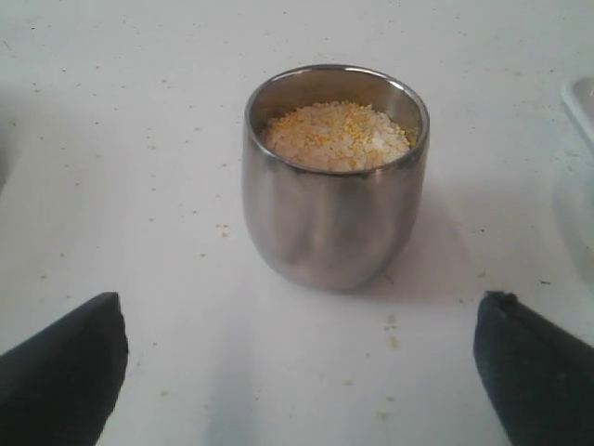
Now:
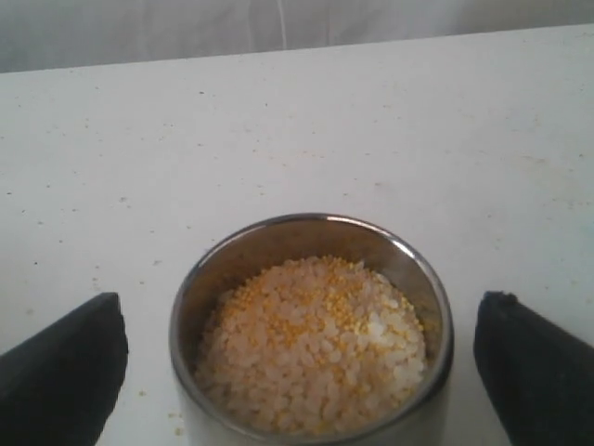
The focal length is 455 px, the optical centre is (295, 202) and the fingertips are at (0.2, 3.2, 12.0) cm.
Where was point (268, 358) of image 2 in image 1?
[304, 153]
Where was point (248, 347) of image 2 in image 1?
[291, 147]
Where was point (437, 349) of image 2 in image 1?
[417, 141]
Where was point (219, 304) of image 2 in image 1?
[268, 125]
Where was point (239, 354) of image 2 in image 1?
[285, 150]
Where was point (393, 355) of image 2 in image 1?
[388, 156]
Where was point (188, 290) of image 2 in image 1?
[253, 103]
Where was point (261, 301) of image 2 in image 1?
[298, 124]
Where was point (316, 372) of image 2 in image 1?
[337, 160]
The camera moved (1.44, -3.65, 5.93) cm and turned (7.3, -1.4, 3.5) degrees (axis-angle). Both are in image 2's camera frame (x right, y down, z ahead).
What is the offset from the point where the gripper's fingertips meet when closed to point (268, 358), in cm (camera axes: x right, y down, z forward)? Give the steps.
Same point in image 1: (304, 153)
Lens distortion: small
Without the rotation = (304, 153) rotated by (-7.3, 1.4, -3.5) degrees = (314, 210)
Parallax in y = 210 − 358 = -148 px
Pixels from centre = 210 − 202 = 8 px
Depth = (focal length × move down − pixels from centre × move ahead) ÷ parallax = (455 × (-3.65) − 8 × 5.93) ÷ (-148) = (-1660.75 − 47.44) ÷ (-148) = -1708.19 ÷ (-148) = 11.5 cm
Right of the camera = (x − centre x) × depth ÷ focal length = (268 − 295) × 11.5 ÷ 455 = -0.7 cm
Down from the camera = (y − centre y) × depth ÷ focal length = (358 − 202) × 11.5 ÷ 455 = 3.9 cm
From the fingertips = (right, down, depth) − fingertips = (-0.7, 3.9, 11.5) − (0.2, 3.2, 12.0) = (-0.9, 0.7, -0.5) cm
Is that point where the fingertips would close? yes
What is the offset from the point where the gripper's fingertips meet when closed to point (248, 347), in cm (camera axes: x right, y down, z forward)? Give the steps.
Same point in image 1: (291, 147)
Lens distortion: small
Without the rotation = (291, 147) rotated by (-7.3, 1.4, -3.5) degrees = (301, 205)
Parallax in y = 205 − 347 = -142 px
Pixels from centre = 205 − 202 = 3 px
Depth = (focal length × move down − pixels from centre × move ahead) ÷ parallax = (455 × (-3.65) − 3 × 5.93) ÷ (-142) = (-1660.75 − 17.79) ÷ (-142) = -1678.54 ÷ (-142) = 11.8 cm
Right of the camera = (x − centre x) × depth ÷ focal length = (248 − 295) × 11.8 ÷ 455 = -1.2 cm
Down from the camera = (y − centre y) × depth ÷ focal length = (347 − 202) × 11.8 ÷ 455 = 3.8 cm
From the fingertips = (right, down, depth) − fingertips = (-1.2, 3.8, 11.8) − (0.2, 3.2, 12.0) = (-1.4, 0.6, -0.2) cm
Is that point where the fingertips would close? yes
